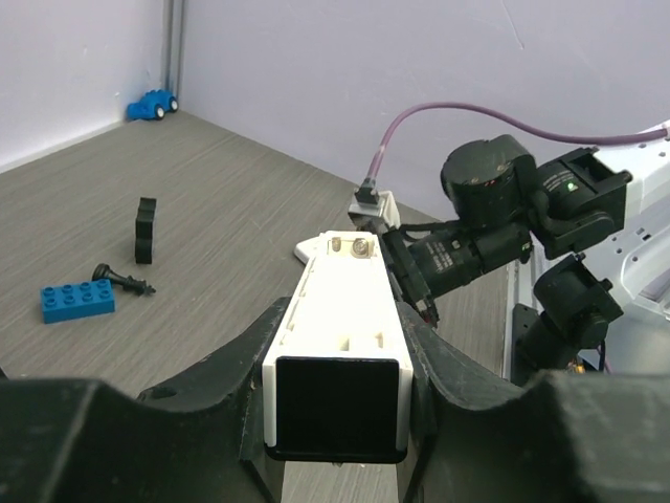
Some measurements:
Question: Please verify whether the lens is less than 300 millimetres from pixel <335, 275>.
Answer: yes

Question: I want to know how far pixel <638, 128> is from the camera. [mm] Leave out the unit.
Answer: 675

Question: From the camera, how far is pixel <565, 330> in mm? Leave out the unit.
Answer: 505

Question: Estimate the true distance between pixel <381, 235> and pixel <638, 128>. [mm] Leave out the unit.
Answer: 520

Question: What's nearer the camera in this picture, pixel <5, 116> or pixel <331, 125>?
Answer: pixel <5, 116>

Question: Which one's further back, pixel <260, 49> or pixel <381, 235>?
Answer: pixel <260, 49>

